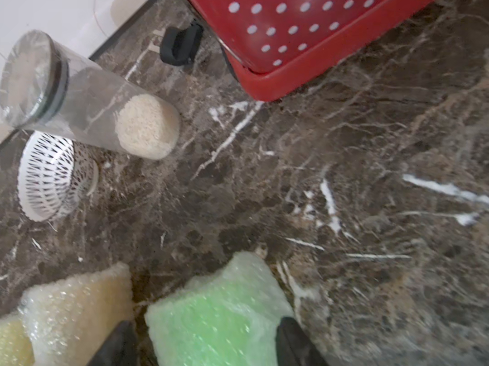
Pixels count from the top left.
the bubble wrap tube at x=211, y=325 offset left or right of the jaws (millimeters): right: 3
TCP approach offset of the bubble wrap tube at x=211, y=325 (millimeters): 69
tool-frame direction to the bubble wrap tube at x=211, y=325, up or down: down
